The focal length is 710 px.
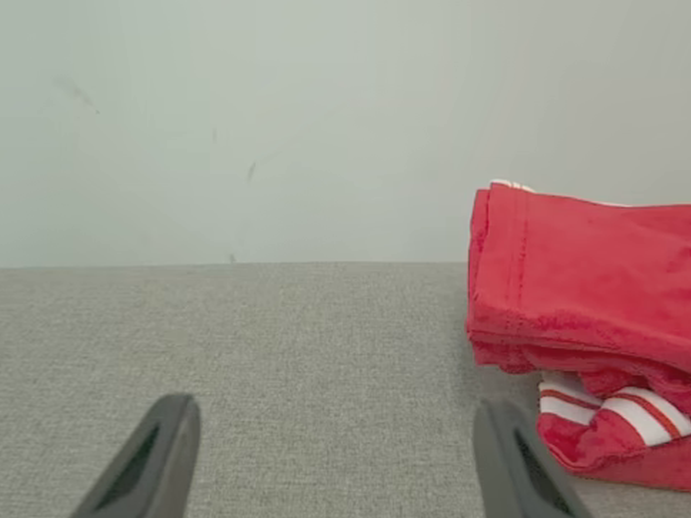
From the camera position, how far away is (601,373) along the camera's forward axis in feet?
0.852

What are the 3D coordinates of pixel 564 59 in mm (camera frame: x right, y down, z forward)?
(199, -181, 661)

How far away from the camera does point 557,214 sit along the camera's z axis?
30.3 cm

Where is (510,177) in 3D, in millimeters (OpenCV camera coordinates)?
(161, -78, 703)

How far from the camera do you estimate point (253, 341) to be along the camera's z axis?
35.0 cm

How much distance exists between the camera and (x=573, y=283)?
26.6 centimetres

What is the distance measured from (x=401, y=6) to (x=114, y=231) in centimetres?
35.4

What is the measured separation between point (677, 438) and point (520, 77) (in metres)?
0.480

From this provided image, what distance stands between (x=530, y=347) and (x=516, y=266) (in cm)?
3.3

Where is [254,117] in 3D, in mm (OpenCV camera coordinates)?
(-86, -131, 679)

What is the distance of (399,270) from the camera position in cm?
43.4

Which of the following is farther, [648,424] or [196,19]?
[196,19]

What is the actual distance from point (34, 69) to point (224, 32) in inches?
7.08

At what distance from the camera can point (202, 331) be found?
36.0cm

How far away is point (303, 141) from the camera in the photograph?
68.8 cm

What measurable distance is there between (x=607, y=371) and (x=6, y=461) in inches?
9.10

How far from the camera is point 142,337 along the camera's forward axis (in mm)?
355

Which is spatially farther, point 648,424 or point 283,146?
point 283,146

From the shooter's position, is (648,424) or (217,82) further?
(217,82)

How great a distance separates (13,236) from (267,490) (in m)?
0.577

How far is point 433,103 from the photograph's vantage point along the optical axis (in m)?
0.675
